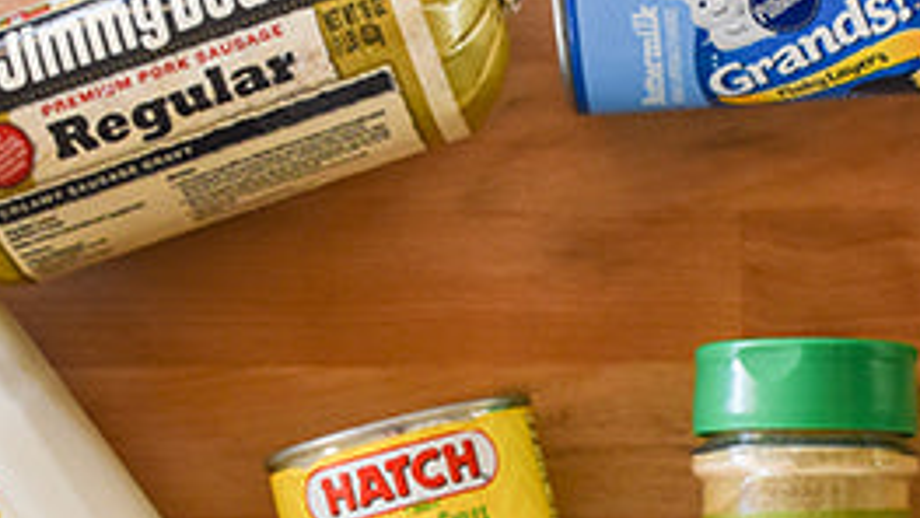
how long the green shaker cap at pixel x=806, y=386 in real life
I'd put the green shaker cap at pixel x=806, y=386 at 52 mm.
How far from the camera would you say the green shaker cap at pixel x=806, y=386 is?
The camera is 583 mm from the green shaker cap at pixel x=806, y=386.
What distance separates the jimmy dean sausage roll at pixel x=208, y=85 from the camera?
I'd estimate 581 mm.
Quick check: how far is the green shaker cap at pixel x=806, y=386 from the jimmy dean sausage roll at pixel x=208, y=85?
Best guess: 161 mm.
